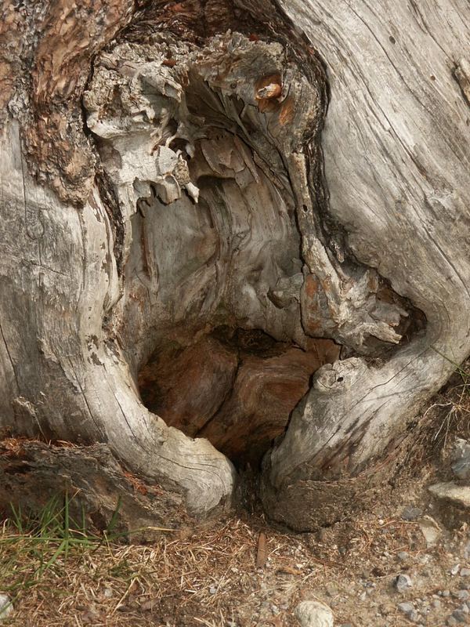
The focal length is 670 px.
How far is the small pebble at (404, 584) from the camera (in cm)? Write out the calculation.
Opposite edges: (401, 574), (401, 592)
Physical size ≈ 7.8 cm
Apparent size = 592 - 574 = 18 px
Distance from the camera = focal length × physical size / apparent size = 670 × 7.8 / 18 = 290.3 cm
